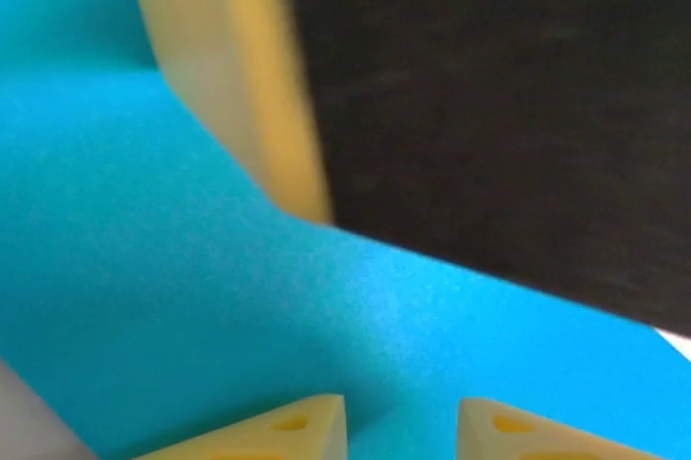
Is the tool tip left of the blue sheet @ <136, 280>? No.
